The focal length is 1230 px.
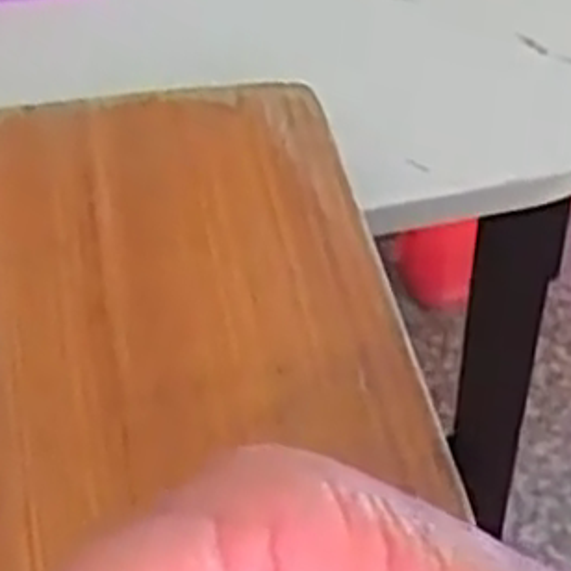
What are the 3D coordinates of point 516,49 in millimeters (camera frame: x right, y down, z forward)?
(85, -87, 451)

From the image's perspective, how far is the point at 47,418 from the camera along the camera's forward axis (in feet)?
0.962

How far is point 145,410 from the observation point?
29.7cm

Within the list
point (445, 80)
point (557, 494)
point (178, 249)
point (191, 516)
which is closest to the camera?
point (191, 516)

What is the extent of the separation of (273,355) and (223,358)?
0.041 ft

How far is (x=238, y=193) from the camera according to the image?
1.133ft

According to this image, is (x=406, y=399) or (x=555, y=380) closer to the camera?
(x=406, y=399)

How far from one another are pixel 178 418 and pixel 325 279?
57mm

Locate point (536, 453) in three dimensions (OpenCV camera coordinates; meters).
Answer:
(0.239, 0.159, 1.185)

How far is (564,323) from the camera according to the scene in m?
1.289

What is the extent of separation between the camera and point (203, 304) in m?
0.318

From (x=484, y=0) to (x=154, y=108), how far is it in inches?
6.31

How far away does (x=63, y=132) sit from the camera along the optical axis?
13.94 inches

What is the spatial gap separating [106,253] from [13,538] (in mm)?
86

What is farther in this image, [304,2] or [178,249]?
[304,2]

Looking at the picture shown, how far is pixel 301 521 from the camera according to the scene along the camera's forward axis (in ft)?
0.528

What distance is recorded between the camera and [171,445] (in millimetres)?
291

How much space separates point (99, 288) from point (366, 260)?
0.234 feet

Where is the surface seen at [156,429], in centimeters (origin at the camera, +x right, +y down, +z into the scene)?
(-3.0, 3.4, 29.4)

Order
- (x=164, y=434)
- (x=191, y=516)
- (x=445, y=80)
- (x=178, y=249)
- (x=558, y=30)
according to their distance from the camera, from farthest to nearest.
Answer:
1. (x=445, y=80)
2. (x=558, y=30)
3. (x=178, y=249)
4. (x=164, y=434)
5. (x=191, y=516)

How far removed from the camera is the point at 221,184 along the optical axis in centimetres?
34.7

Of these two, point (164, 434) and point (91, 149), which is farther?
point (91, 149)
